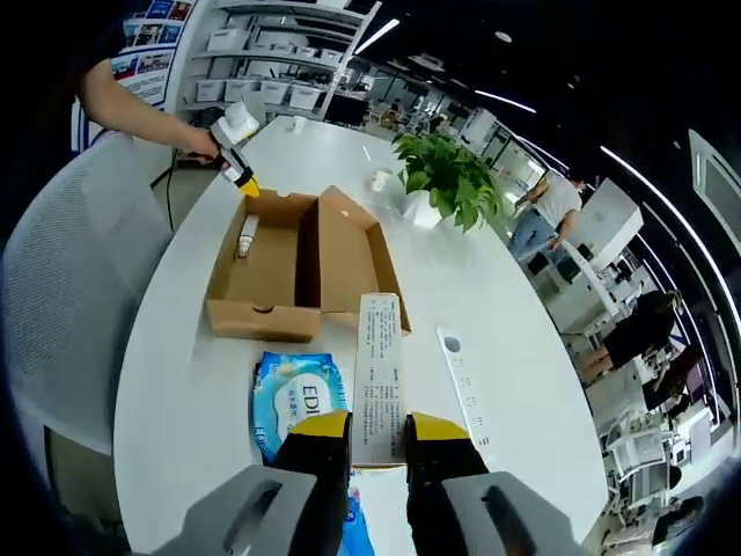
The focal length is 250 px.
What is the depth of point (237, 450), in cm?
22.3
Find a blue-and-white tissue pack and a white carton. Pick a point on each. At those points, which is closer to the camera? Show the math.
Blue-and-white tissue pack: at (296, 387), depth ≈ 28.0 cm
White carton: at (379, 408), depth ≈ 11.3 cm
Depths: 11.3 < 28.0
Closer: white carton
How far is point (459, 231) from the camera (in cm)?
90.0
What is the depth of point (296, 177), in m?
0.672
